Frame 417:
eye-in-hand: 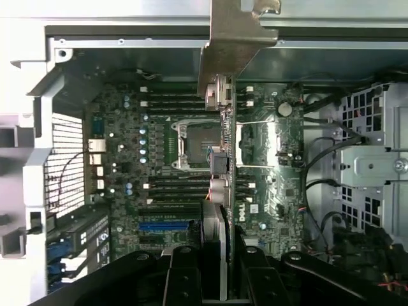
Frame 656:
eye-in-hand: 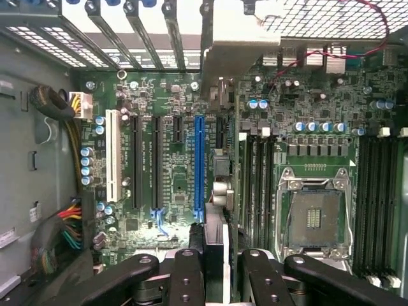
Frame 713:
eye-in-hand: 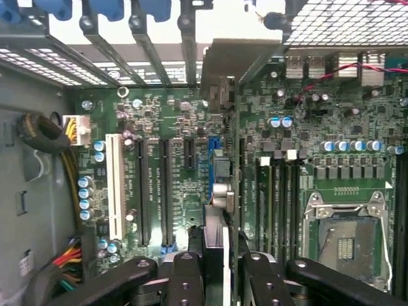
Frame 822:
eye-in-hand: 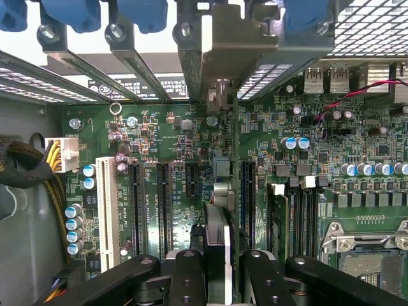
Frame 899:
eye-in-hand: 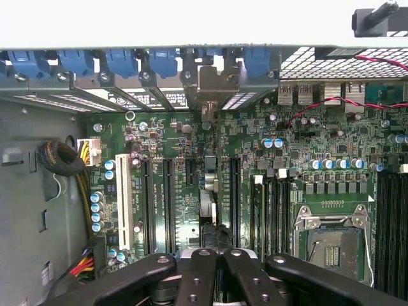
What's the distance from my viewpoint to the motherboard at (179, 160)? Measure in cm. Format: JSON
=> {"estimate_cm": 23.4}
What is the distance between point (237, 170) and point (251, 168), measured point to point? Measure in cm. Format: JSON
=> {"estimate_cm": 1.5}
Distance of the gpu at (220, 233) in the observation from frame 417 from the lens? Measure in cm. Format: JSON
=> {"estimate_cm": 11.8}
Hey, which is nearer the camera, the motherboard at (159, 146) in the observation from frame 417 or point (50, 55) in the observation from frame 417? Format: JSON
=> {"estimate": "point (50, 55) in the observation from frame 417"}
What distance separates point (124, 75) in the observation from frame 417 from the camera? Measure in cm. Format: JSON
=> {"estimate_cm": 32.5}
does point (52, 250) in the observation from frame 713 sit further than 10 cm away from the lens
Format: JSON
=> {"estimate": true}
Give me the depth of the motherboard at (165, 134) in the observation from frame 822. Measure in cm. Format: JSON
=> {"estimate_cm": 18.5}
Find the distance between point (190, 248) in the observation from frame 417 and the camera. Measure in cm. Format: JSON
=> {"estimate_cm": 10.9}
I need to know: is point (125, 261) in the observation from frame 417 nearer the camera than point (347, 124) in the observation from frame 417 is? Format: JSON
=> {"estimate": true}
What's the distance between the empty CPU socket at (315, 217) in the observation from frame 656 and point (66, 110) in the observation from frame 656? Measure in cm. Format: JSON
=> {"estimate_cm": 24.8}
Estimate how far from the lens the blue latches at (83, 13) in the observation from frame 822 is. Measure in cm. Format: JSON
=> {"estimate_cm": 6.5}
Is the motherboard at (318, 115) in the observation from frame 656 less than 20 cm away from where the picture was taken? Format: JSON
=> {"estimate": false}
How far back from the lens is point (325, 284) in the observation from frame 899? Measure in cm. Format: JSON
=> {"estimate_cm": 8.4}
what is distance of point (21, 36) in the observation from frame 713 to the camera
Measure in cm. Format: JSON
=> {"estimate_cm": 10.6}
